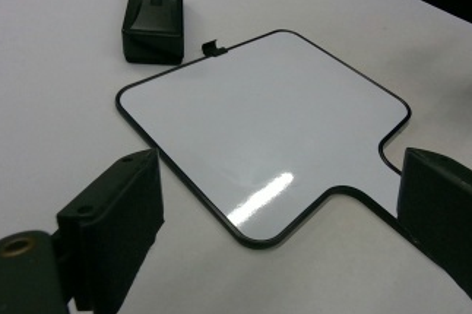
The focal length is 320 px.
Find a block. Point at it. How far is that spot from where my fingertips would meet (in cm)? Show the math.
Where the fingertips would meet: at (282, 164), depth ≈ 11.4 cm
Block: at (152, 15), depth ≈ 27.1 cm
Forward = object depth - fingertip depth = 27.1 - 11.4 = 15.7 cm
Right of the fingertips ≈ -9.8 cm
Down from the fingertips ≈ -11.8 cm
Total distance = √(forward² + right² + down²) = √(15.7² + (-9.8)² + (-11.8)²) = 21.9 cm
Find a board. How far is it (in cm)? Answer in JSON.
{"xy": [260, 121], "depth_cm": 24.0}
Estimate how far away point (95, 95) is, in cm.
23.4
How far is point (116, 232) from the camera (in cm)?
6.9
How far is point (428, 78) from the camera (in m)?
0.342
